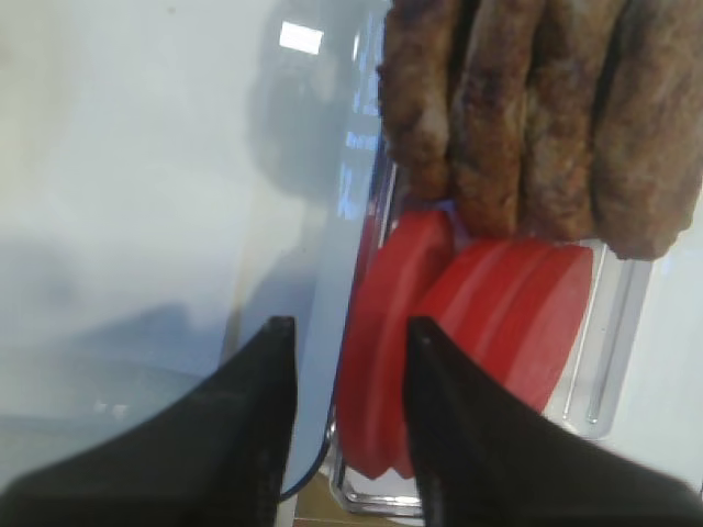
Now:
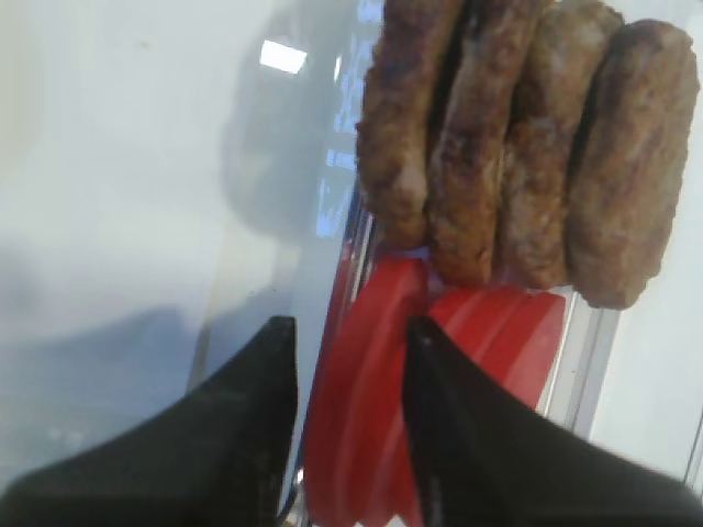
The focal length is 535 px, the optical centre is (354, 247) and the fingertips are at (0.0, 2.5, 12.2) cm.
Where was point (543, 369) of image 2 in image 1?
[571, 324]
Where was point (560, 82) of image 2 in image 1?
[582, 23]
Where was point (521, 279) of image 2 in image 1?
[547, 231]
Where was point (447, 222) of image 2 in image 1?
[470, 167]
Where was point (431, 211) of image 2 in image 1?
[453, 156]
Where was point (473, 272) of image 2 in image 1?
[498, 219]
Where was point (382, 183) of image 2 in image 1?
[405, 127]
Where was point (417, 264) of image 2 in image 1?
[442, 216]
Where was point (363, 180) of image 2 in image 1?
[386, 125]
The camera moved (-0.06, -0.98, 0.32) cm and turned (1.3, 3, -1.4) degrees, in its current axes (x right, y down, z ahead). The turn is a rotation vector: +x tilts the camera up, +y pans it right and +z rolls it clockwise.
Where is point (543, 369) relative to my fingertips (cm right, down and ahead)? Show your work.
Same point in image 1: (571, 324)
Lens distortion: small
With the camera's turn undone = (571, 324) rotated by (-1.3, -3, 1.4) degrees = (538, 340)
Parallax in y = 340 - 369 = -29 px
Pixels from centre = 340 - 247 = 93 px
Depth = (focal length * move down - pixels from centre * move ahead) / parallax = (535 * (-0.98) - 93 * 0.32) / (-29) = (-524.3 - 29.76) / (-29) = -554.06 / (-29) = 19.1 cm
Right of the camera = (x - centre x) * depth / focal length = (543 - 354) * 19.1 / 535 = 6.7 cm
Down from the camera = (y - centre y) * depth / focal length = (369 - 247) * 19.1 / 535 = 4.4 cm
From the fingertips = (right, down, depth) - fingertips = (6.7, 4.4, 19.1) - (0.0, 2.5, 12.2) = (6.7, 1.9, 6.9) cm
Between the fingers? no
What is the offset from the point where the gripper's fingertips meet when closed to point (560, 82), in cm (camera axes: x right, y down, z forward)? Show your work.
Same point in image 1: (582, 23)
Lens distortion: small
With the camera's turn undone = (582, 23) rotated by (-1.3, -3, 1.4) degrees = (553, 47)
Parallax in y = 47 - 82 = -35 px
Pixels from centre = 47 - 247 = -200 px
Depth = (focal length * move down - pixels from centre * move ahead) / parallax = (535 * (-0.98) - (-200) * 0.32) / (-35) = (-524.3 - (-64)) / (-35) = -460.3 / (-35) = 13.2 cm
Right of the camera = (x - centre x) * depth / focal length = (560 - 354) * 13.2 / 535 = 5.1 cm
Down from the camera = (y - centre y) * depth / focal length = (82 - 247) * 13.2 / 535 = -4.1 cm
From the fingertips = (right, down, depth) - fingertips = (5.1, -4.1, 13.2) - (0.0, 2.5, 12.2) = (5.1, -6.6, 1.0) cm
Between the fingers? no
